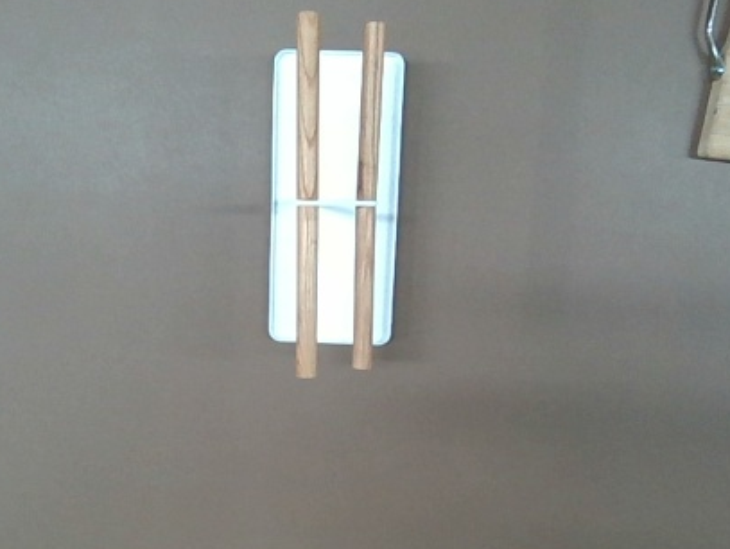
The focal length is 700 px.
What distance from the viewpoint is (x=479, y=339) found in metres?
0.616

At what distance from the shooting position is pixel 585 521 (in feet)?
2.074

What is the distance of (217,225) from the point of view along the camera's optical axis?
0.601m

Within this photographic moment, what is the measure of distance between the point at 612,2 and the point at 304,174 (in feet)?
1.013

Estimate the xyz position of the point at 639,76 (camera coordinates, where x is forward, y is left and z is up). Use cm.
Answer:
(59.8, -22.4, 16.1)

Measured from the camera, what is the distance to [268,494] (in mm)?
623

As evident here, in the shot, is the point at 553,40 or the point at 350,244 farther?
the point at 553,40

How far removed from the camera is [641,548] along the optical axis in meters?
0.636

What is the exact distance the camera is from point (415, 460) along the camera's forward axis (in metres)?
0.624

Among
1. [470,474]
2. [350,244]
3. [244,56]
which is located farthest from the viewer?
[470,474]

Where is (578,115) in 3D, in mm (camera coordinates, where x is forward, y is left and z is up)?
(600, -176, 130)

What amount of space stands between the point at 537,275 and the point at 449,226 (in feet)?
0.287

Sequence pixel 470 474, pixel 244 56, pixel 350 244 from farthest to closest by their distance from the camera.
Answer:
pixel 470 474, pixel 244 56, pixel 350 244

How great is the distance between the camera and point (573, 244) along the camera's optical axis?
0.610 m

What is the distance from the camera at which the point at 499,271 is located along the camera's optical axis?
2.003ft

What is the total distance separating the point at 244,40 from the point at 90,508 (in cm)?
44.1

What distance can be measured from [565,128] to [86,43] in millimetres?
404

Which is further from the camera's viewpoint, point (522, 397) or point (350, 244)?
point (522, 397)

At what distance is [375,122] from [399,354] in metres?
0.213

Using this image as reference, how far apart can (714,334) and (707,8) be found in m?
0.269

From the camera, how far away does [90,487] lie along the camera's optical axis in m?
0.619

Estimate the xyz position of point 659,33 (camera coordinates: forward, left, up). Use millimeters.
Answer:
(595, -238, 194)
